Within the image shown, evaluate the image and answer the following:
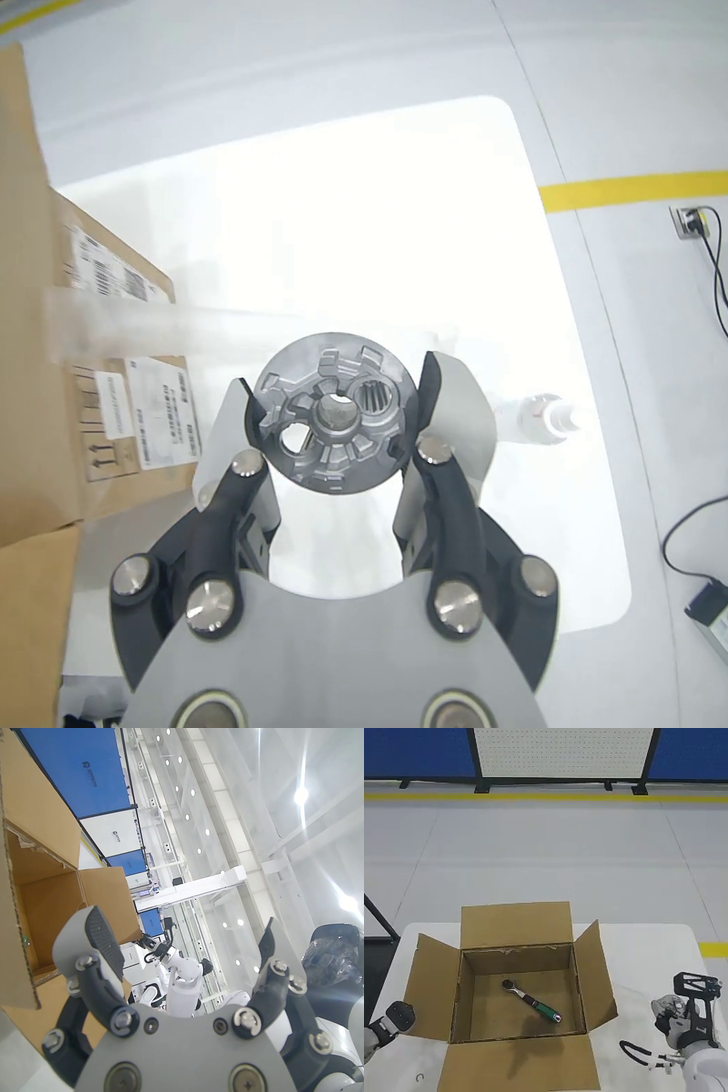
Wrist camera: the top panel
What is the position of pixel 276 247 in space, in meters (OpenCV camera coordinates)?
(-0.101, -0.127, 0.376)

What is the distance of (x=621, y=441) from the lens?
0.924m

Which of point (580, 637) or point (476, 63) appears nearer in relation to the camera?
point (580, 637)

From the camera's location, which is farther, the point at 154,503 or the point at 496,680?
the point at 154,503

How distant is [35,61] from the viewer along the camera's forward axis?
1.214 m

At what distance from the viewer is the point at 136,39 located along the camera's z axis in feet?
3.988

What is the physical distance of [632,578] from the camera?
33.78 inches

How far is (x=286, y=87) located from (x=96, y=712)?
6.742 feet

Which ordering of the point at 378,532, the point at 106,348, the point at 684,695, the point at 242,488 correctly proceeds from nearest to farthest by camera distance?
the point at 242,488, the point at 106,348, the point at 378,532, the point at 684,695

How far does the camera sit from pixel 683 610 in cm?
83.3

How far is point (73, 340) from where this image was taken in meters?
0.208

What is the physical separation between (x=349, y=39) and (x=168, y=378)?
154.1cm

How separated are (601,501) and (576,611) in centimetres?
10.7

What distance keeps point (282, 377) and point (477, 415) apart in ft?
0.207

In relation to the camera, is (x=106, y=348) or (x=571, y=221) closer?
(x=106, y=348)

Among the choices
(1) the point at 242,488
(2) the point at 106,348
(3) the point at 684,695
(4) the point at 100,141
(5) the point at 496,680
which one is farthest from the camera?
(4) the point at 100,141

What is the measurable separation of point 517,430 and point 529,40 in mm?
1675

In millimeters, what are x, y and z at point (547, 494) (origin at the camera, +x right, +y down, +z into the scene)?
(181, 133, 332)

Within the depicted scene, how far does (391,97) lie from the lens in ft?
3.787

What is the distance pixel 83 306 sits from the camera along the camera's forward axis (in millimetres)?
219

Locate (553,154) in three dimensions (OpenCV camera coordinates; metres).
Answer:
(0.644, -0.705, 1.112)

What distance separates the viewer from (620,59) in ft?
3.899

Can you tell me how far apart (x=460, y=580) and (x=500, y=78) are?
161.7cm
